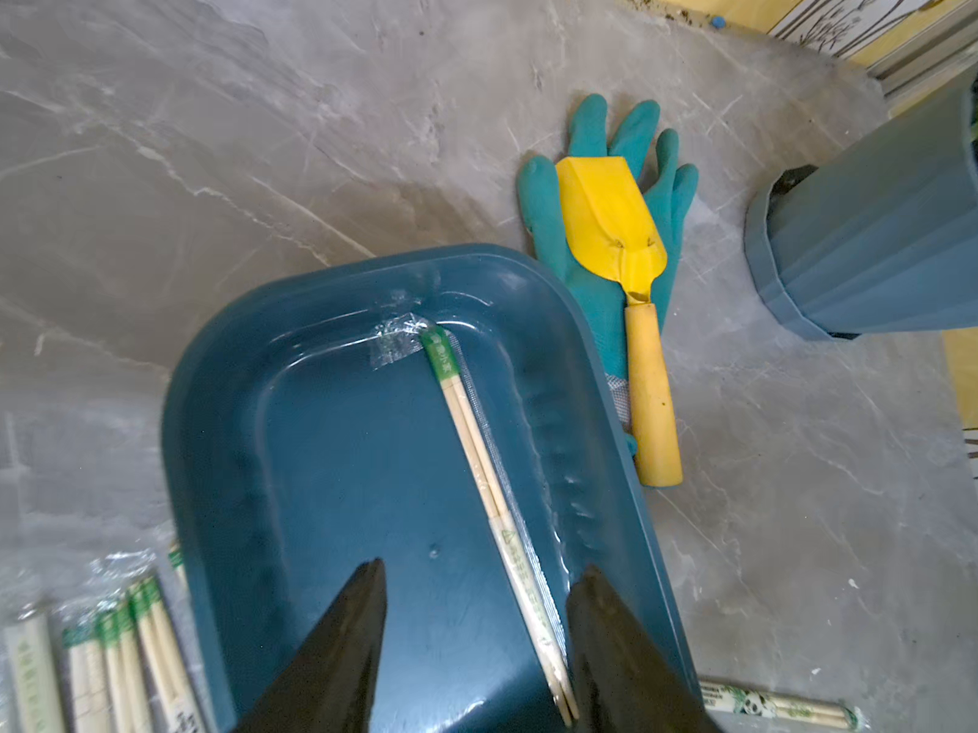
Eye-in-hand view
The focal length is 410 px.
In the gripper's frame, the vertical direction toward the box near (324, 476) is down.
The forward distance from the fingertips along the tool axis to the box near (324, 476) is 3.5 in.
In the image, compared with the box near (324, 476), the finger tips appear lower.
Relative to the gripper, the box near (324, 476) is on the left.
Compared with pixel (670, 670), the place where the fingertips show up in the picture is higher.
